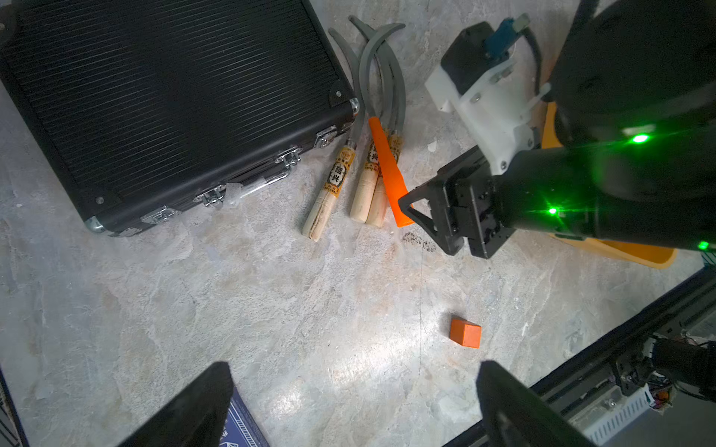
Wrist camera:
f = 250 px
the black case at (167, 101) camera depth: 24.7 centimeters
pixel (292, 85) distance to camera: 27.8 centimeters
pixel (229, 24) vs pixel (422, 334) closest: Pixel (229, 24)
